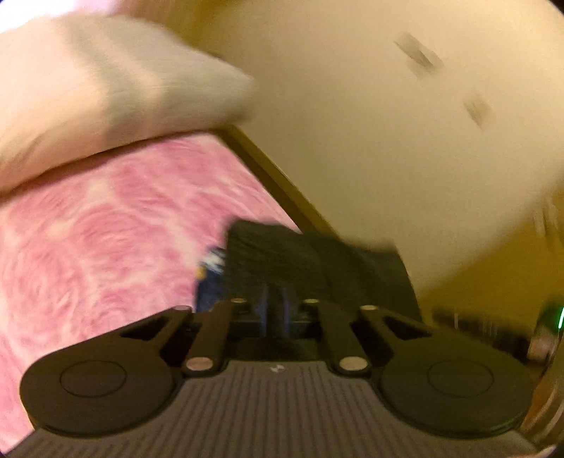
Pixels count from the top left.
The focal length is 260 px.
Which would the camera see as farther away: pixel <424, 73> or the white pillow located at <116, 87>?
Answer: pixel <424, 73>
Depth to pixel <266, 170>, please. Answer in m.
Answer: about 1.545 m
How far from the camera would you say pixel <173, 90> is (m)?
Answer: about 0.380 m
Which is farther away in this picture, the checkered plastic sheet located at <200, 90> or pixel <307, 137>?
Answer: can't see any checkered plastic sheet
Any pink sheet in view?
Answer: yep
